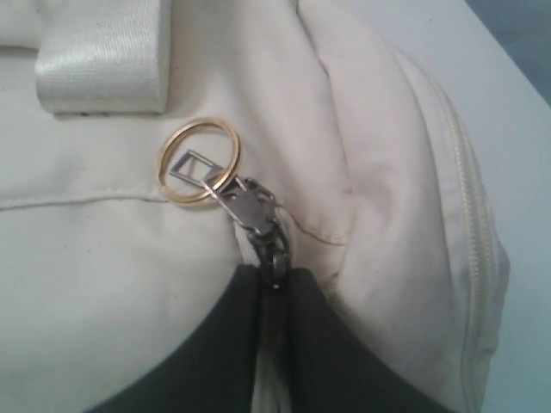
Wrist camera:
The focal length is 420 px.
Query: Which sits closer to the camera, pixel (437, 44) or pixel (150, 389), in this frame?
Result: pixel (150, 389)
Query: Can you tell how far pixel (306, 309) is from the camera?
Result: approximately 9.3 cm
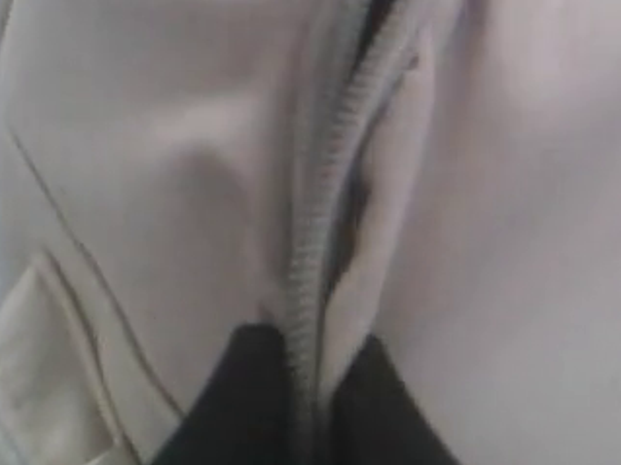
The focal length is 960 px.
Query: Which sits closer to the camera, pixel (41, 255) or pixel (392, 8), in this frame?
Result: pixel (392, 8)
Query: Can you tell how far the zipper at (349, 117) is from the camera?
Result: approximately 11.5 cm
